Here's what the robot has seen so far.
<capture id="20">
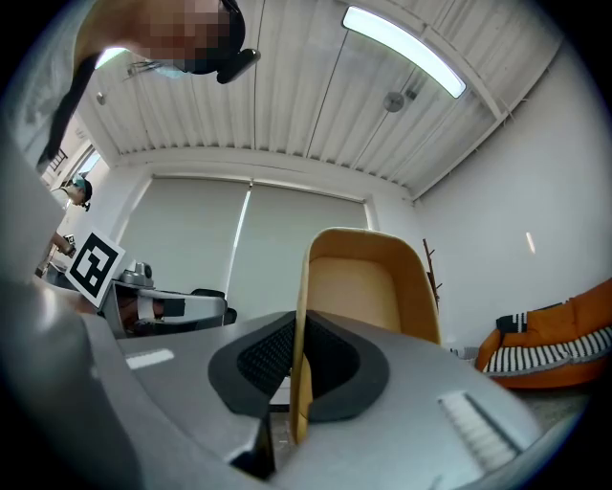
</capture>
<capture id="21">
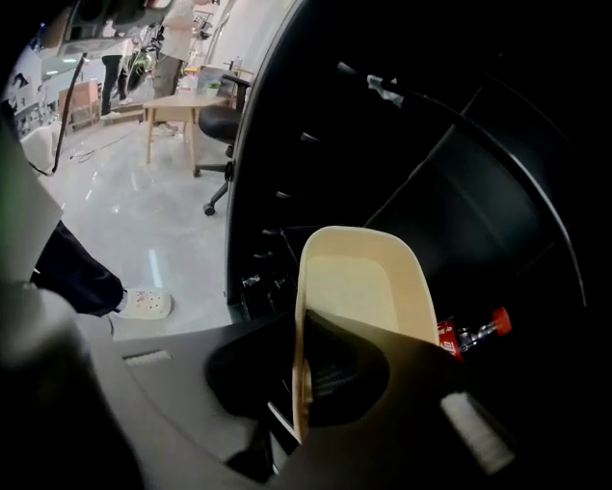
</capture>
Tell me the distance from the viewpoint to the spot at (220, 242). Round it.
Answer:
0.6 m
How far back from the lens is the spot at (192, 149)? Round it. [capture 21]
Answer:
0.7 m
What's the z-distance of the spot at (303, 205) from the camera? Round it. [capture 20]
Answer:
2.0 m
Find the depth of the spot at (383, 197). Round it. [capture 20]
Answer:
2.1 m
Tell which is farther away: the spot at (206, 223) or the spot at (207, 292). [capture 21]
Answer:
The spot at (206, 223)
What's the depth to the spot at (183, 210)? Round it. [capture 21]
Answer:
0.6 m
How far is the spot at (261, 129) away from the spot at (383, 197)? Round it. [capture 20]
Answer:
2.0 m
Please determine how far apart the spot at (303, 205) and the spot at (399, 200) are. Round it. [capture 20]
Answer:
1.7 m
